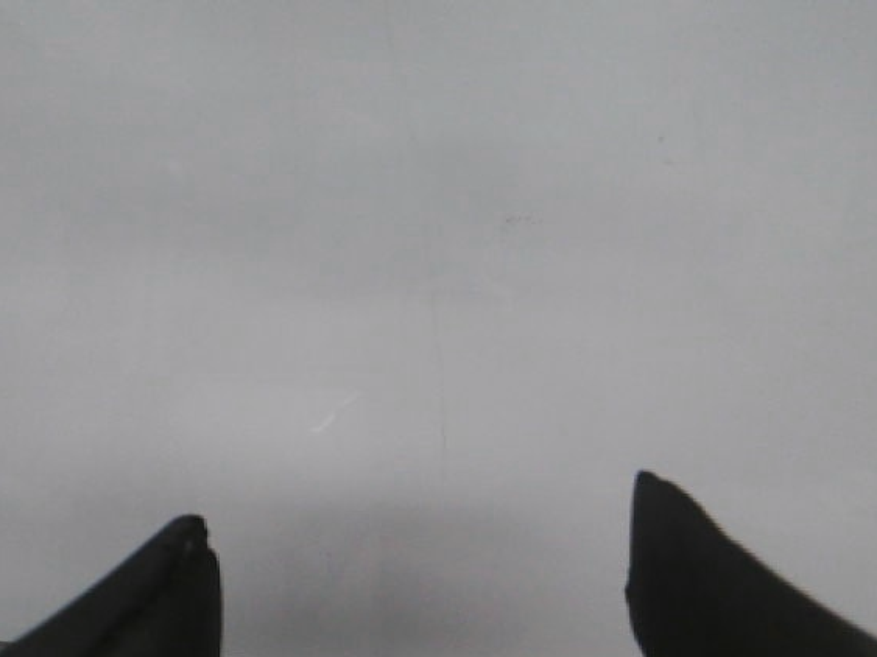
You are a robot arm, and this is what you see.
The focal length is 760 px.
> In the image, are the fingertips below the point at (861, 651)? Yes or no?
No.
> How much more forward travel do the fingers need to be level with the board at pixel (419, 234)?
Approx. 17.0 cm.
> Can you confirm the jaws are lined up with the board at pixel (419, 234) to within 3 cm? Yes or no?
Yes.
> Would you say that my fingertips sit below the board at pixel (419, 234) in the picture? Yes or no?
Yes.
